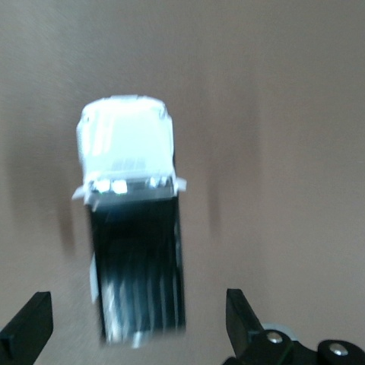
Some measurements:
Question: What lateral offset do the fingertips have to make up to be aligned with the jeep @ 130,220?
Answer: left: 0.4 centimetres

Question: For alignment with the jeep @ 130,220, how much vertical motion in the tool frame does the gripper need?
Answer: up: 4.7 centimetres

